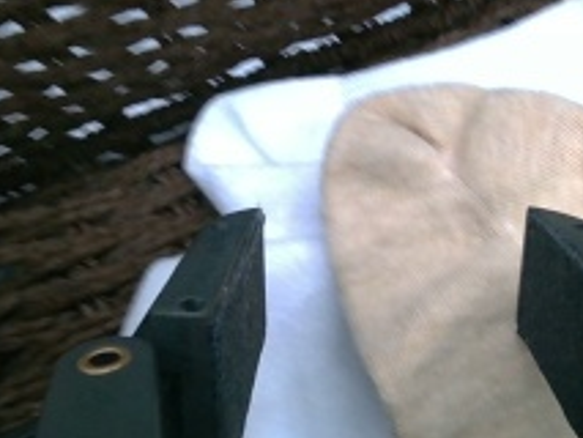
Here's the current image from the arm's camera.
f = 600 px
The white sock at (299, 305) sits 0.135 m from the camera.
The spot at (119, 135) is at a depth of 0.183 m.
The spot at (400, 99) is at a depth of 0.137 m.
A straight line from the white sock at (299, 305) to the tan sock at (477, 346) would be 0.045 m long.
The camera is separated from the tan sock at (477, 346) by 0.101 m.
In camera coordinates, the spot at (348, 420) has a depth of 0.125 m.
